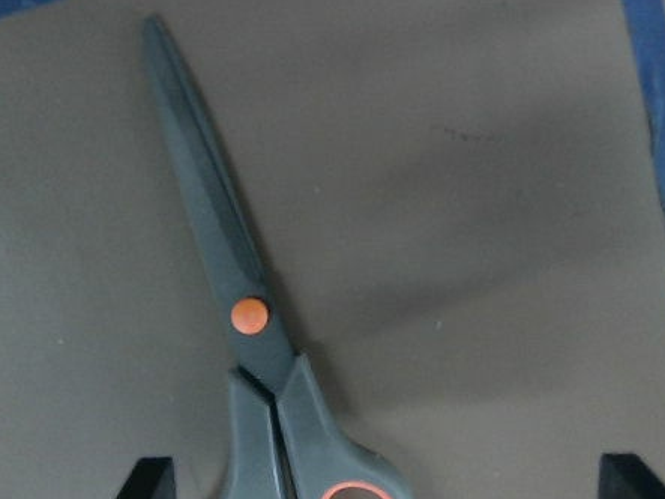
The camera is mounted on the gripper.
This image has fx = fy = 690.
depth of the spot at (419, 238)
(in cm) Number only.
19.1
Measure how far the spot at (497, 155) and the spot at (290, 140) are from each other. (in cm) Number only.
5.5
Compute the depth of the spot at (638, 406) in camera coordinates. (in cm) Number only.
20.1
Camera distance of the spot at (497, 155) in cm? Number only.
18.7
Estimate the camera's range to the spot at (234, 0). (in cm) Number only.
17.9
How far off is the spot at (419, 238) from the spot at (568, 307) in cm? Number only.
4.7
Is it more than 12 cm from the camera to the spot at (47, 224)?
Yes
